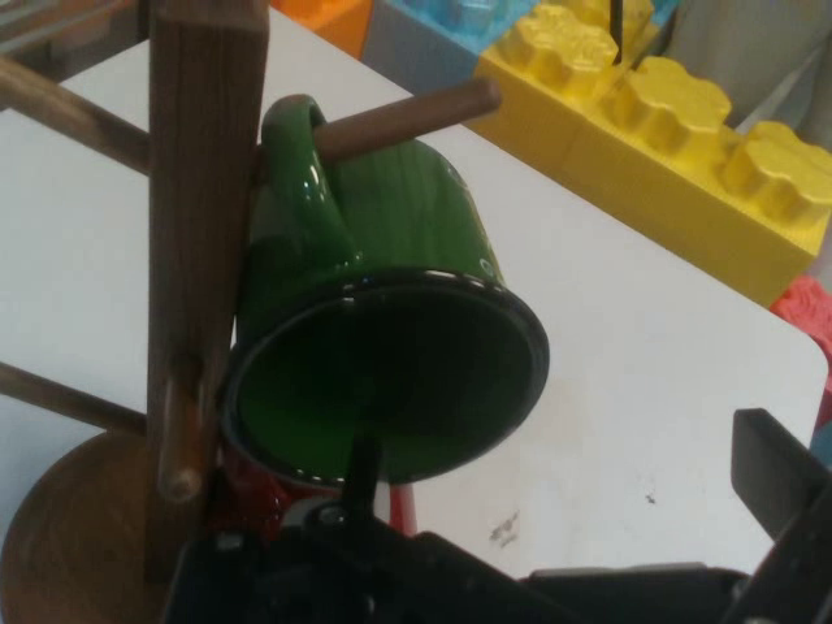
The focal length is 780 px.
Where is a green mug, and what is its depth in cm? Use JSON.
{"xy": [382, 328], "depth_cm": 24.7}
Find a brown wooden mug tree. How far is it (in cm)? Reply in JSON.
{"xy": [99, 532], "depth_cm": 36.3}
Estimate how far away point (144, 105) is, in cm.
56.1
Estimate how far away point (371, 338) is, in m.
0.248
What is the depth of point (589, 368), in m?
0.523
